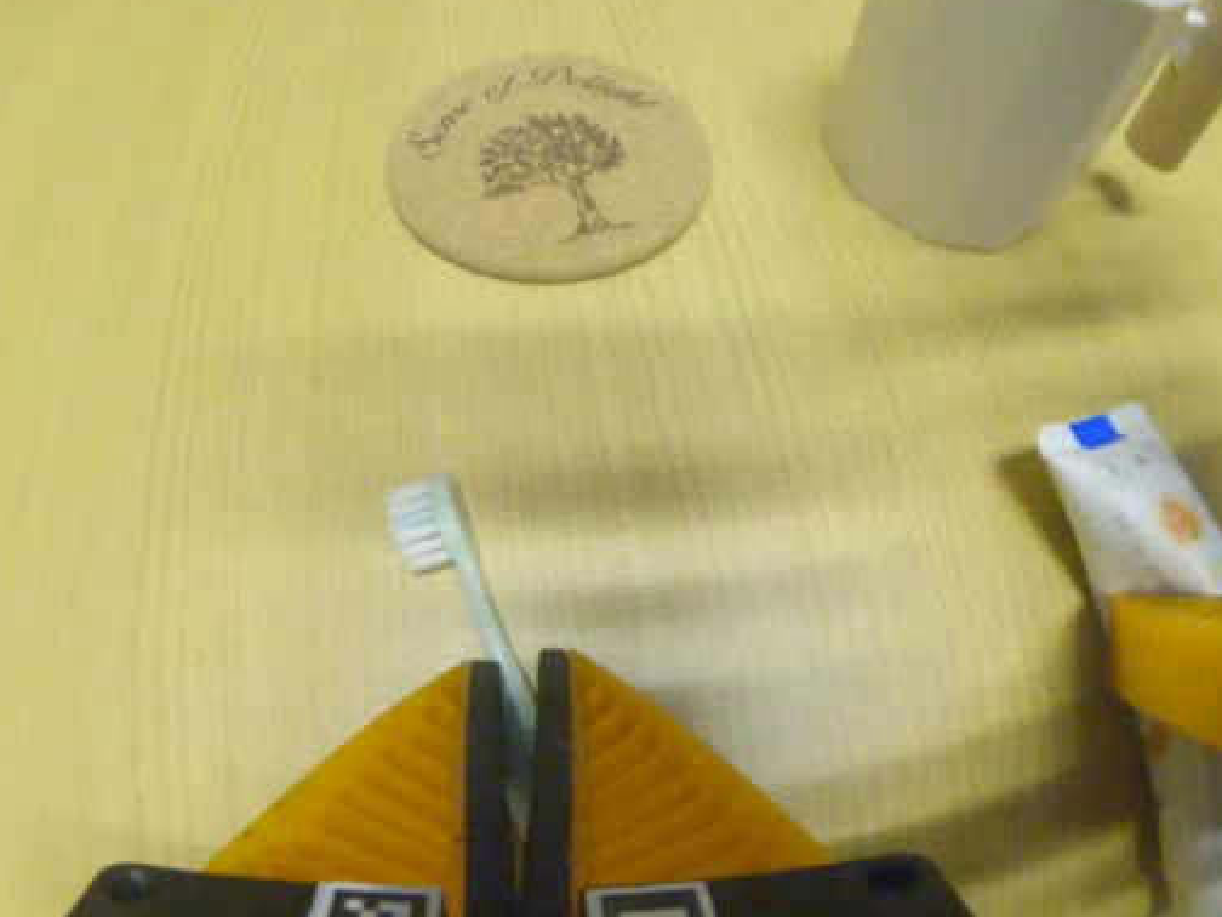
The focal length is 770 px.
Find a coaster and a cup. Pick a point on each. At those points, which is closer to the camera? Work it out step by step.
Coaster: pixel (546, 151), depth ≈ 24.4 cm
Cup: pixel (1031, 6), depth ≈ 13.4 cm
Compare the depths: 13.4 < 24.4
Answer: cup
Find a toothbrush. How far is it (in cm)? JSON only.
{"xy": [427, 510], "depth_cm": 18.5}
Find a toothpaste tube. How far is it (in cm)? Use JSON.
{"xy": [1138, 515], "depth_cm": 14.3}
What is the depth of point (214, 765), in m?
0.155
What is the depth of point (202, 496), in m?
0.192
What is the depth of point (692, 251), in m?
0.224
